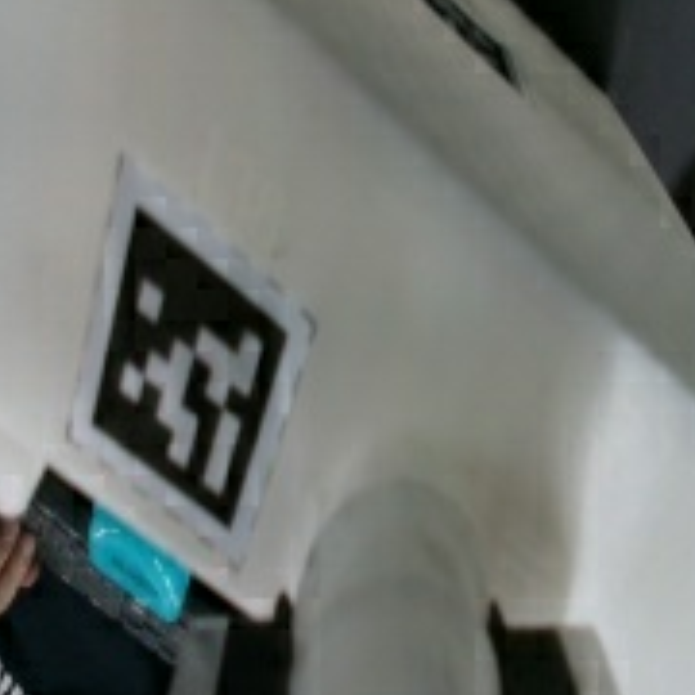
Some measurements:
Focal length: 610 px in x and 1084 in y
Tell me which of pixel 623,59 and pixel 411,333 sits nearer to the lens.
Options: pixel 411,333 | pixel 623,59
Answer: pixel 411,333
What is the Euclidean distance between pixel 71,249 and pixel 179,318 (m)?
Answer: 0.020m
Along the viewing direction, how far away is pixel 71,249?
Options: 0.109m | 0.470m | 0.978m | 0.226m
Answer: 0.109m
